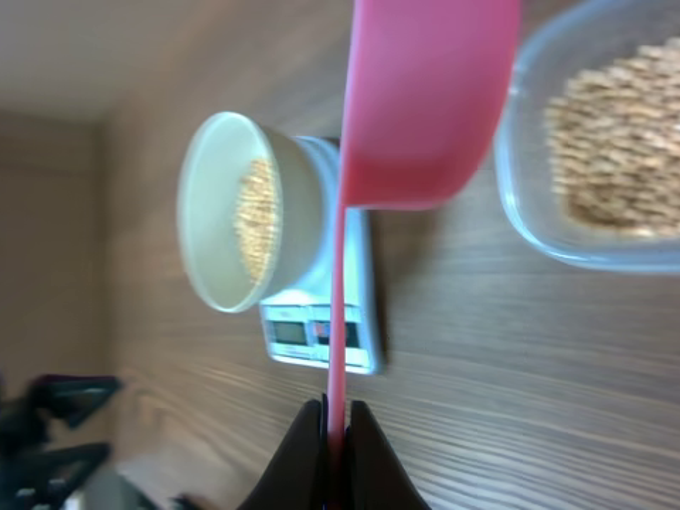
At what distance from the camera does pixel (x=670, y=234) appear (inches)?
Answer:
Looks like 8.1 in.
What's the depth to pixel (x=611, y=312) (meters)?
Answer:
About 0.262 m from the camera.
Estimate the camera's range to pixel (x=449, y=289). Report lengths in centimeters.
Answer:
It's about 34.4 cm away.
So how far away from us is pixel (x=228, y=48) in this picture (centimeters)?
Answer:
Estimated at 58.0 cm.
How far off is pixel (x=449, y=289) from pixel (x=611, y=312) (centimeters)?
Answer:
It comes to 11.0 cm.
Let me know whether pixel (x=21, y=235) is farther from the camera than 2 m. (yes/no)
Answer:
no
